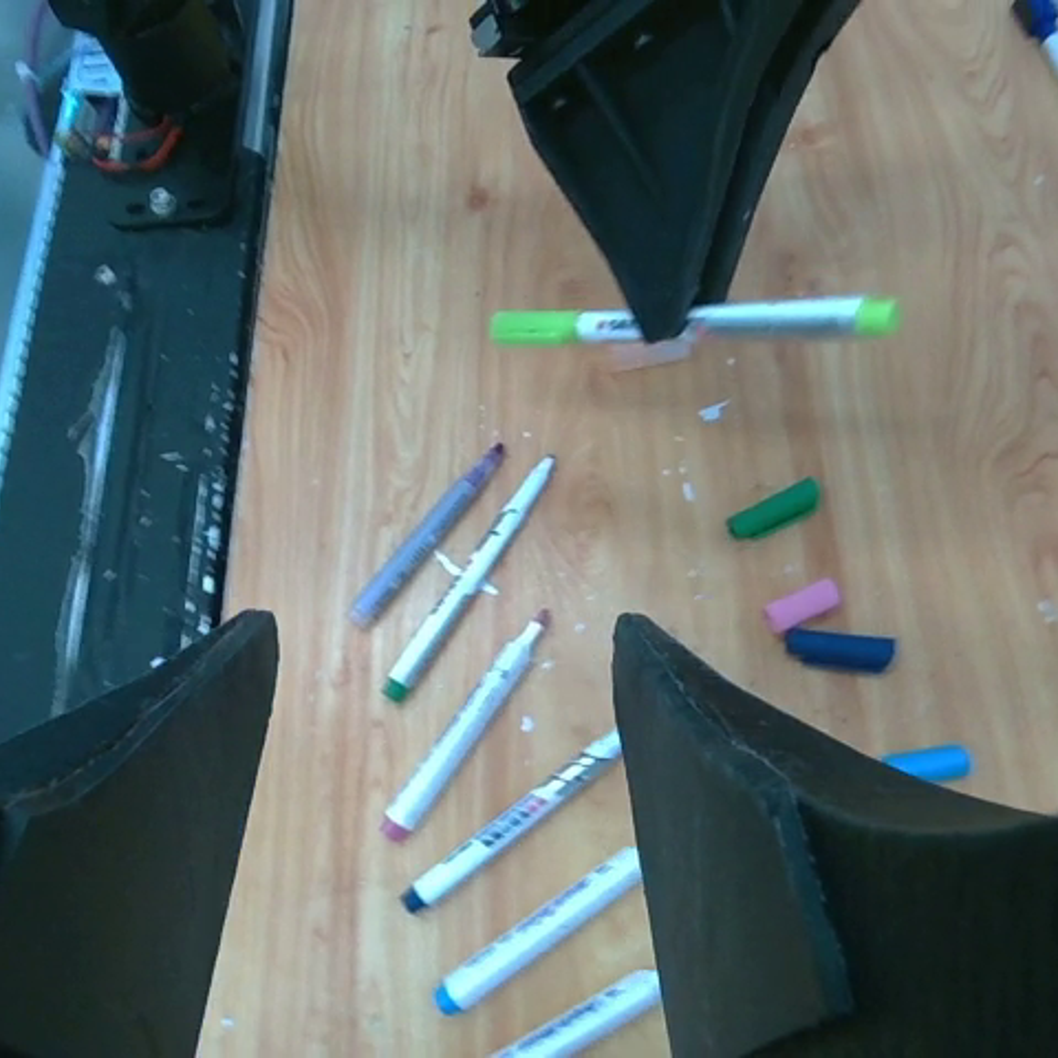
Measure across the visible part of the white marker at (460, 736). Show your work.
Physical size ≈ 11.2 cm
Endpoints: (388, 837), (548, 615)
Size in pixels = √((548 − 388)² + (837 − 615)²) = 274 px
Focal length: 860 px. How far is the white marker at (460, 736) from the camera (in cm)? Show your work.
Depth = focal length × physical size / size in pixels = 860 × 11.2 / 274 = 35.2 cm
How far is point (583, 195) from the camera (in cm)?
24.9
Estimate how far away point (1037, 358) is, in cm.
38.8
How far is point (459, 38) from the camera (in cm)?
50.0
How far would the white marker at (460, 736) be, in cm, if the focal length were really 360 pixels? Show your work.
Depth = focal length × physical size / size in pixels = 360 × 11.2 / 274 = 14.7 cm
